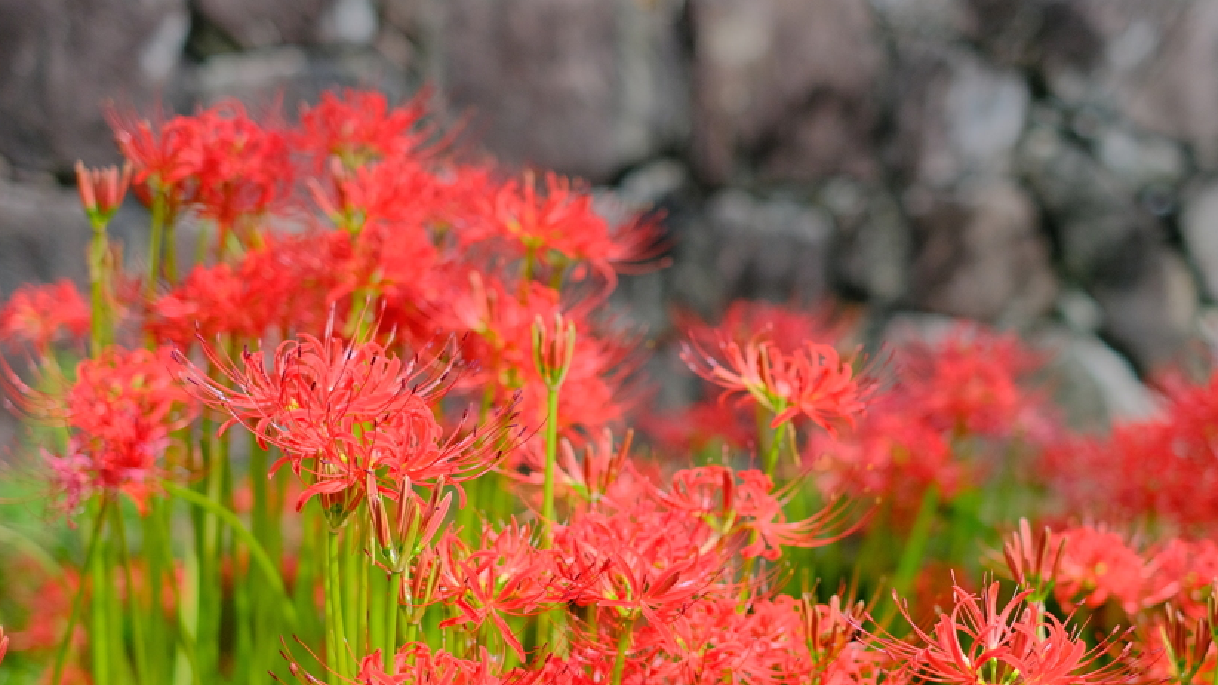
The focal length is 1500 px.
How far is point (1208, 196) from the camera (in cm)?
224.9
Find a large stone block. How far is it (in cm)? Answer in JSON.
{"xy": [1174, 58], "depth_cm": 222.4}
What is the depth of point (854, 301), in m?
2.268
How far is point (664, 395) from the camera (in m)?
2.229
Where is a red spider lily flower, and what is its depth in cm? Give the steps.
Pixel: (348, 420)
Edges: (181, 371), (494, 463)
Size in pixels = √((494 − 181)² + (463 − 371)²) = 326 px
Physical size ≈ 16.3 cm
Depth = focal length × physical size ÷ size in pixels = 1500 × 16.3 ÷ 326 = 75.0 cm
